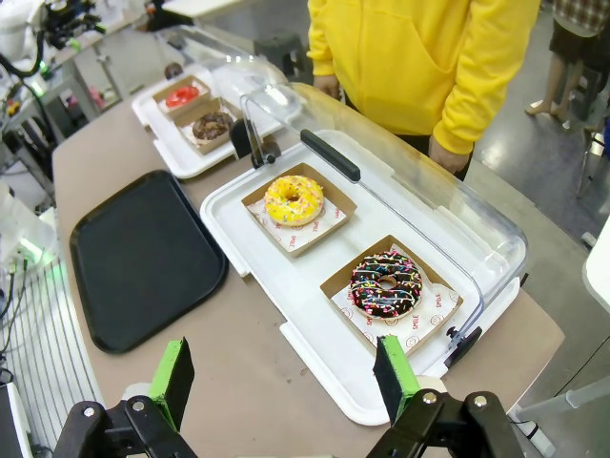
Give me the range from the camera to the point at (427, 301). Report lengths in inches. 16.8 inches.
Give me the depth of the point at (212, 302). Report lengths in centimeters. 48.9 centimeters.
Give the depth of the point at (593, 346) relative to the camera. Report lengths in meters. 1.066 meters.
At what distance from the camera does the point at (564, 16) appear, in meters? 1.275 meters.
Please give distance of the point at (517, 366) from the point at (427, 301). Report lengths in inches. 6.2 inches.
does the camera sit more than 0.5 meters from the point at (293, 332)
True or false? False.
